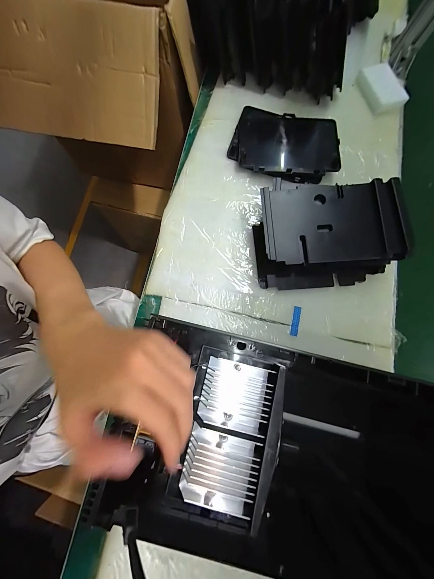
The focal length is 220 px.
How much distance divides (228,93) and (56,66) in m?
0.31

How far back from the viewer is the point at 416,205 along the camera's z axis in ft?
1.46

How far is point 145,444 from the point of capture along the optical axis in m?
0.24

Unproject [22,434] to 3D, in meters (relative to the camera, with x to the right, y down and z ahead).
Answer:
(-0.227, 0.169, 0.254)

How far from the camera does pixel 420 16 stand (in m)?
0.42

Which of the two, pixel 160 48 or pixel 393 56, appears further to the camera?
pixel 393 56

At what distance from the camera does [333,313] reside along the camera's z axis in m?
0.37

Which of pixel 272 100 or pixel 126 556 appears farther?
pixel 272 100

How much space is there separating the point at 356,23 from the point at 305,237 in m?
0.55

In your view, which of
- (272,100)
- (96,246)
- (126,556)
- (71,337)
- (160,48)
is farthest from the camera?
(96,246)

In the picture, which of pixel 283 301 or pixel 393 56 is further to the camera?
pixel 393 56

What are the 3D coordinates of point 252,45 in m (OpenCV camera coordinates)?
(0.069, -0.472, 0.421)

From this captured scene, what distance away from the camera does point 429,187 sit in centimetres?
45.3

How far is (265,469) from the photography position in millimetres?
213

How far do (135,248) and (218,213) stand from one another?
0.82 meters

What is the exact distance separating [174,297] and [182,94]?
0.43 m

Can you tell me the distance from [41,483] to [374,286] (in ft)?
3.19

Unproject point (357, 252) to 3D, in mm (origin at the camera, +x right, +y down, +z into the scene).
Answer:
(213, -56, 328)

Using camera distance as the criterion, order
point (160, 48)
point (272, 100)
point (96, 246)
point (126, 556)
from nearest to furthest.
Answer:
point (126, 556), point (160, 48), point (272, 100), point (96, 246)

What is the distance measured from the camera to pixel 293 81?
0.46 meters

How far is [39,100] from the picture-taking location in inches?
15.87

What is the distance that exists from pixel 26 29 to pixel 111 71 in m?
0.14

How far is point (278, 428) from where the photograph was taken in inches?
8.74
